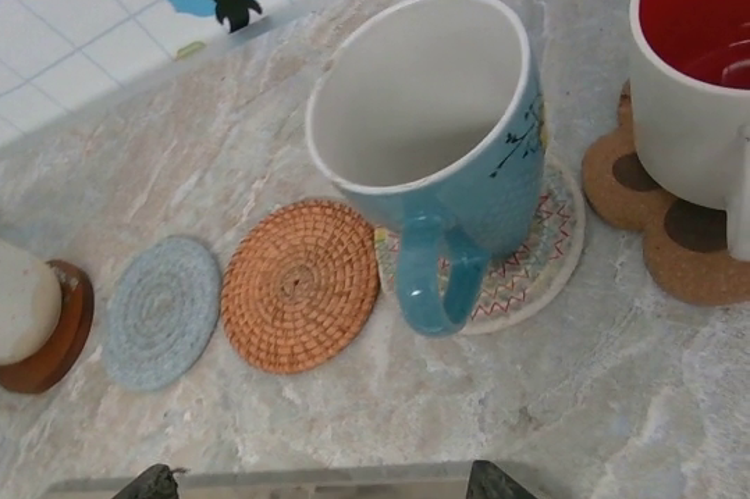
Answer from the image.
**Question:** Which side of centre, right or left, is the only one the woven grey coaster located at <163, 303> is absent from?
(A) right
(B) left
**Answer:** A

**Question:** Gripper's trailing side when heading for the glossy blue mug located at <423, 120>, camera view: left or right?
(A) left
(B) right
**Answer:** A

